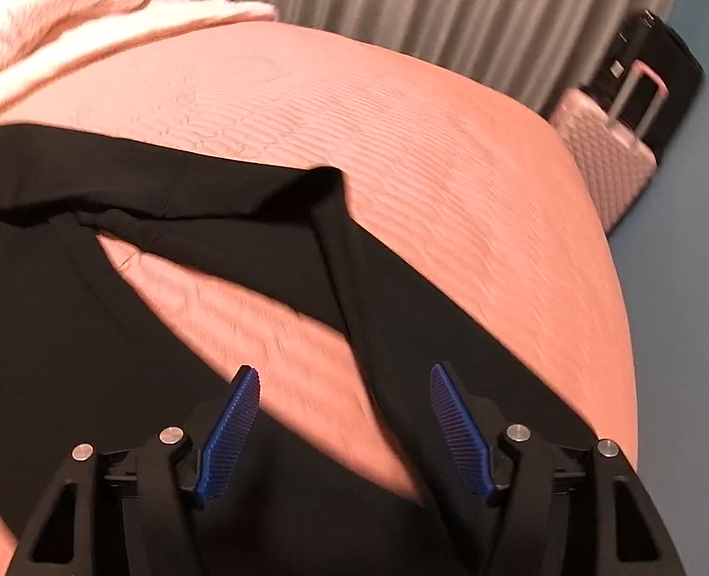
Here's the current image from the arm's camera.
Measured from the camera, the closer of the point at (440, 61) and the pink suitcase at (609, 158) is the pink suitcase at (609, 158).
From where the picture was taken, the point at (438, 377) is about 10.8 centimeters away.
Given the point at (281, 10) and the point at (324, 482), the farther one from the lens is the point at (281, 10).
